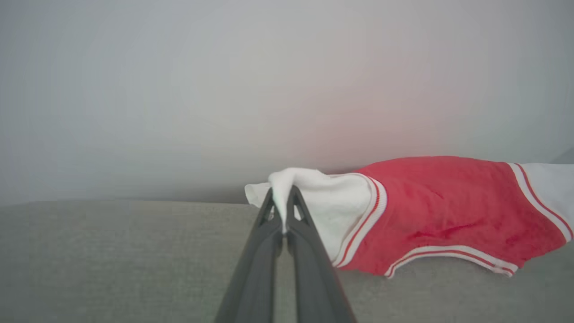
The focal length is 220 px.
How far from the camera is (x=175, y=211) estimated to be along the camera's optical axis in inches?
8.52

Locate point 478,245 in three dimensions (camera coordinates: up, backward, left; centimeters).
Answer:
(-10.6, -25.1, -22.7)

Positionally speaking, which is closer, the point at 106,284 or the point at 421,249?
the point at 106,284

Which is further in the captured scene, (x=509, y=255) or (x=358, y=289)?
(x=509, y=255)

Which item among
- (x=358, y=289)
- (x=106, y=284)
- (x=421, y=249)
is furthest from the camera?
(x=421, y=249)

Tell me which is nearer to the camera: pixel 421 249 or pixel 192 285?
pixel 192 285

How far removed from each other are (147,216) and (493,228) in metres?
0.375

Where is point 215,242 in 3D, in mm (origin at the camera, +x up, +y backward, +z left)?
(-80, -201, 65)

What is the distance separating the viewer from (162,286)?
167mm

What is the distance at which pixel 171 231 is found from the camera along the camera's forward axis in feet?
0.656

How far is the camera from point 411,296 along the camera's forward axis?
0.203 m

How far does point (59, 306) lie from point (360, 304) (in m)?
0.231

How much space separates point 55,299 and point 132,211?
0.083m

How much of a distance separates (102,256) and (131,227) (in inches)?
1.18

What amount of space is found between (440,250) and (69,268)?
359 mm

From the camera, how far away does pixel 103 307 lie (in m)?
0.149

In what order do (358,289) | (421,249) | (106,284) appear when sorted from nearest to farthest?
(106,284) → (358,289) → (421,249)

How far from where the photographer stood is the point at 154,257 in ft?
0.592

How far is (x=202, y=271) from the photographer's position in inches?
7.12

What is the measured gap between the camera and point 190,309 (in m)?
0.161

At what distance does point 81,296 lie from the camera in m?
0.151

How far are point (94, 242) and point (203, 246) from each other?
0.090 meters

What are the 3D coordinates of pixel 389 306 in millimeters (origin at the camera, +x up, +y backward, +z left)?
(-134, -191, -91)
